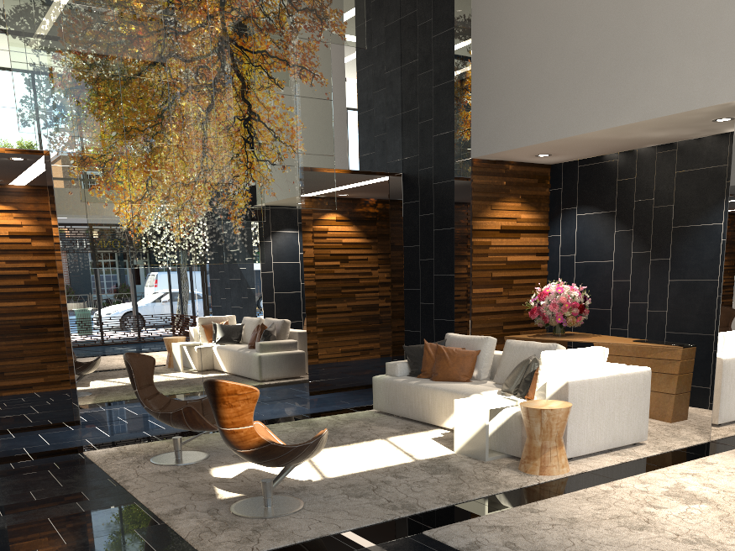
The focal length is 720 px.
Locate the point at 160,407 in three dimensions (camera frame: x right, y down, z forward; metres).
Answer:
(-1.78, 1.12, 6.11)

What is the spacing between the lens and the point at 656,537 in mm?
3918

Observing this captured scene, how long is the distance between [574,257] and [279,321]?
12.3 ft

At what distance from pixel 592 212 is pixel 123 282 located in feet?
18.0

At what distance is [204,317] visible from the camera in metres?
8.49

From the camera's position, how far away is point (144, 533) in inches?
166

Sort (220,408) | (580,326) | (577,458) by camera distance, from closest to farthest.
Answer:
(220,408)
(577,458)
(580,326)

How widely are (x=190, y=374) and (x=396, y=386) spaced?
2.50m

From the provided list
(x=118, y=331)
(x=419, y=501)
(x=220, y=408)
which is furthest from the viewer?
(x=118, y=331)

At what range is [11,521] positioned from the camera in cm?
452

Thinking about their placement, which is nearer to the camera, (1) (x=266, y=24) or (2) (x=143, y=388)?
(2) (x=143, y=388)

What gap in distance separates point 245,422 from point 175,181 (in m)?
3.74

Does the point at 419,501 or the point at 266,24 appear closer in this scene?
the point at 419,501

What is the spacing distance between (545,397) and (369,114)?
201 inches

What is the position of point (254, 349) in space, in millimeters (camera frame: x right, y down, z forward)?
(-1378, 897, 8817)

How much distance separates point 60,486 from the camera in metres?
5.30

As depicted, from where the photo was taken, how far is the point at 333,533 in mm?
4121

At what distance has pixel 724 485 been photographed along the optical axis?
487 centimetres

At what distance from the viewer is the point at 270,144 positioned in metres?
7.99

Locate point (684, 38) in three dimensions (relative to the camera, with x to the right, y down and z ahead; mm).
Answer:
(2659, -1937, 6640)

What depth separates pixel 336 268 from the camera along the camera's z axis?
12871 mm

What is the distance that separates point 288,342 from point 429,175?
2.74m

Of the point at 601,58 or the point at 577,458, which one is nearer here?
the point at 577,458
